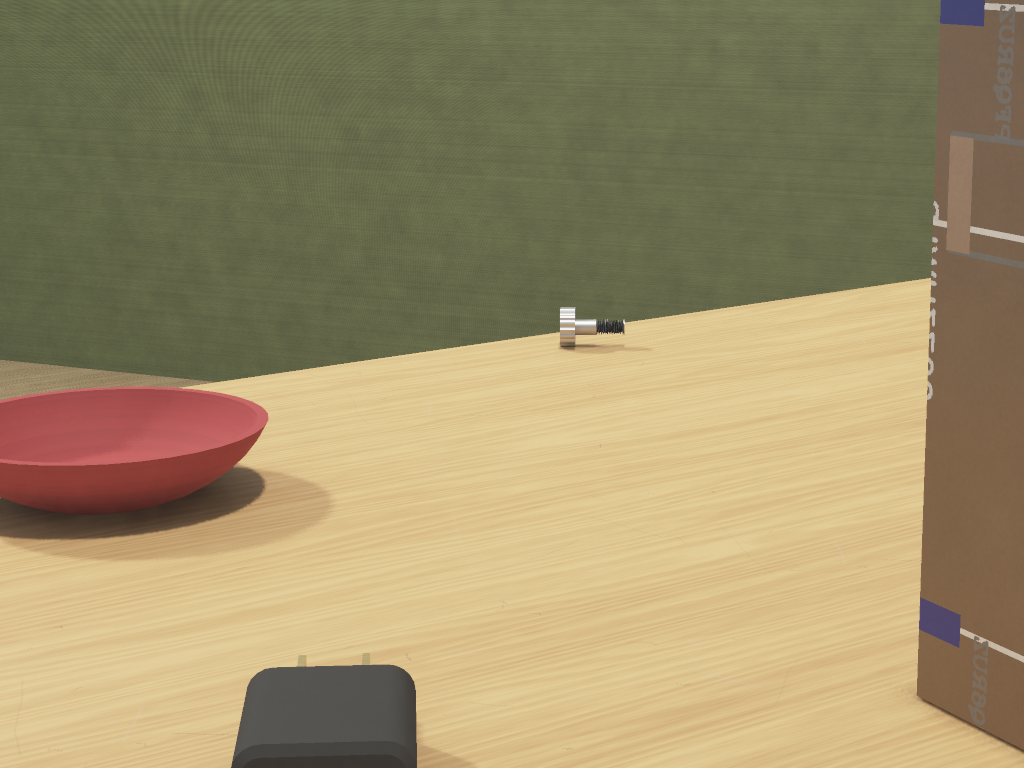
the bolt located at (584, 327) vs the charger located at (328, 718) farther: the bolt
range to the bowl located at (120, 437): 60.8 centimeters
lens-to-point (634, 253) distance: 429.7 centimeters
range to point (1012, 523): 39.0 centimeters
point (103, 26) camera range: 475.7 centimeters
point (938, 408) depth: 40.5 centimeters
